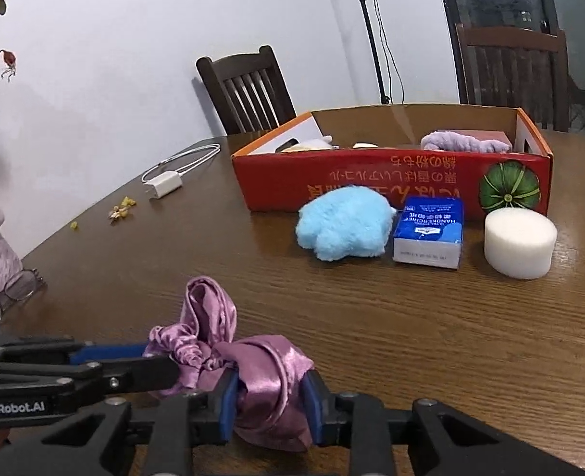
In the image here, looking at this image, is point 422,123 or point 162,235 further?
point 422,123

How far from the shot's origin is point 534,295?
20.8 centimetres

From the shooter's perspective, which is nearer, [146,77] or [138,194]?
[138,194]

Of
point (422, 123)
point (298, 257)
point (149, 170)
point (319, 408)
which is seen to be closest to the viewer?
point (319, 408)

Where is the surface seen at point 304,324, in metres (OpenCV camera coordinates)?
(0.008, 0.059, 0.238)

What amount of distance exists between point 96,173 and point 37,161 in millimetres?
152

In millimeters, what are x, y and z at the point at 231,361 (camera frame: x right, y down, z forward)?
(-25, 49, 137)

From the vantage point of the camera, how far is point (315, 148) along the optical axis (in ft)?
1.39

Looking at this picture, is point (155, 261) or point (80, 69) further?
point (80, 69)

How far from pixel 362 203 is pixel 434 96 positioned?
1.79 m

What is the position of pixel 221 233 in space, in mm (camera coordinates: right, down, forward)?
(-78, -6, 393)

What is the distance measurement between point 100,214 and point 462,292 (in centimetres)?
62.4

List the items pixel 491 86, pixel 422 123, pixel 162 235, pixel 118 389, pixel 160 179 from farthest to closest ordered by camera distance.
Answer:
1. pixel 491 86
2. pixel 160 179
3. pixel 422 123
4. pixel 162 235
5. pixel 118 389

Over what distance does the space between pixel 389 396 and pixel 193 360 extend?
4.14 inches

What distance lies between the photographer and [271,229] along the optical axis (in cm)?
37.1

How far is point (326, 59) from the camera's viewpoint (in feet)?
5.41

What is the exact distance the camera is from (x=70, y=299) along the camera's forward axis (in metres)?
0.36

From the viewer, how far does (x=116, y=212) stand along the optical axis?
56.3 centimetres

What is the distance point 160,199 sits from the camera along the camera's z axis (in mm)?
571

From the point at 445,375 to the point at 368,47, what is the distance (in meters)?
1.98

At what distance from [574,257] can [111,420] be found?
0.32m

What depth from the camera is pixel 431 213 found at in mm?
278

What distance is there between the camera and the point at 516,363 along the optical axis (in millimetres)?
167
